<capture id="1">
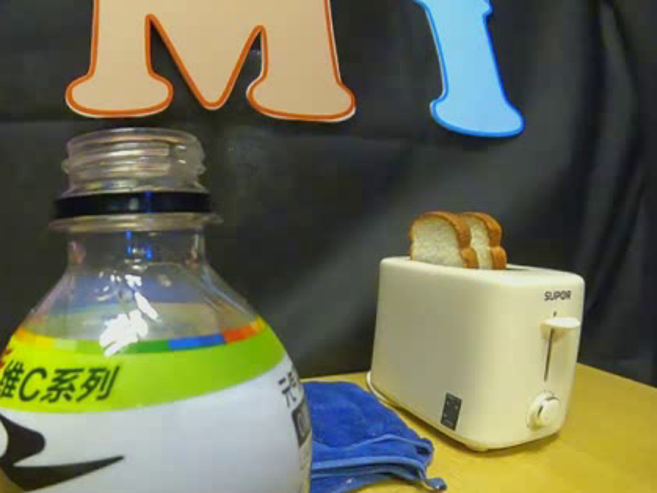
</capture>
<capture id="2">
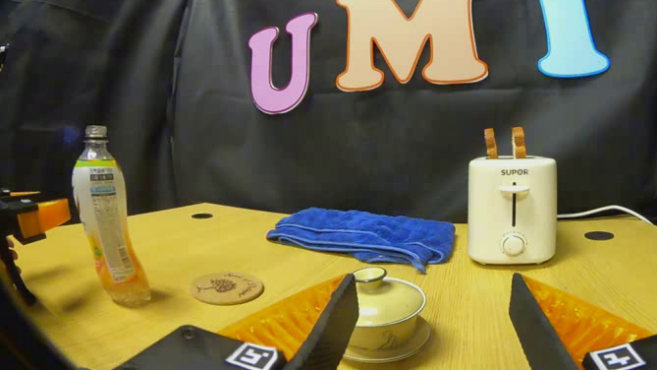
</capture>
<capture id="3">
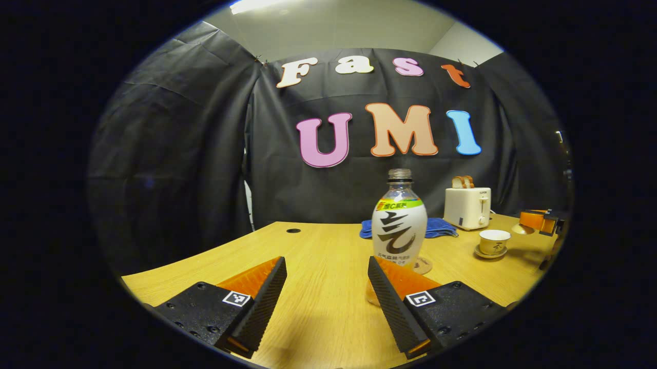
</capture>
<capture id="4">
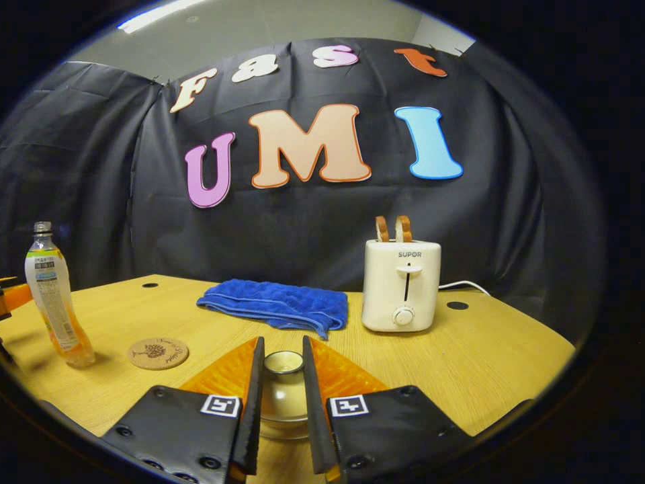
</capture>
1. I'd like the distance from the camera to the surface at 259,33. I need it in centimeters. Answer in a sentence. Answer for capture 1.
The camera is 59.7cm from the surface at 259,33.
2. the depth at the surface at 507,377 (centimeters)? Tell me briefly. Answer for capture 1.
About 40.8cm.
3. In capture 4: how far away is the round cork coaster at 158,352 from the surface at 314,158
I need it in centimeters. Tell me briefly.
About 67.3cm apart.
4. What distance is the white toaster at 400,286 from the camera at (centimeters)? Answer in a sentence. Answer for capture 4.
I'd estimate 32.8cm.
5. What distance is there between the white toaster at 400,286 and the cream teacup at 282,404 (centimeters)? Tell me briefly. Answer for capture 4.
Looks like 28.7cm.
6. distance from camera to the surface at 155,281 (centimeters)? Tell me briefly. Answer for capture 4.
Roughly 60.4cm from the viewpoint.
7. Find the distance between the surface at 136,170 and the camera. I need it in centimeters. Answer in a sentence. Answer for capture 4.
I'd estimate 69.5cm.
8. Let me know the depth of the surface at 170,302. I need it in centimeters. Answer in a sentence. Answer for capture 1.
The camera is 7.7cm from the surface at 170,302.
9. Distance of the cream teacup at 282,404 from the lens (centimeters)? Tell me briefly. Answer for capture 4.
About 8.1cm from the camera.
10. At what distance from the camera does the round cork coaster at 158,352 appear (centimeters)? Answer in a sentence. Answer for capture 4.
It's roughly 20.4cm from the lens.
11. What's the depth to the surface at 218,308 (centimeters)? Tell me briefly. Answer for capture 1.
Around 8.2cm.
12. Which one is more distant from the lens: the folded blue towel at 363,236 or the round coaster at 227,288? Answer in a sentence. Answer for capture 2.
The more distant is the folded blue towel.
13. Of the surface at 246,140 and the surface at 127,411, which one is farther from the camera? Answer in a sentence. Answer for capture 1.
The surface at 246,140 is more distant.
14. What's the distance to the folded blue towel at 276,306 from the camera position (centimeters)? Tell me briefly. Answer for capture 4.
Close to 40.3cm.
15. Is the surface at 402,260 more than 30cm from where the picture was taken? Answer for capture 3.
no
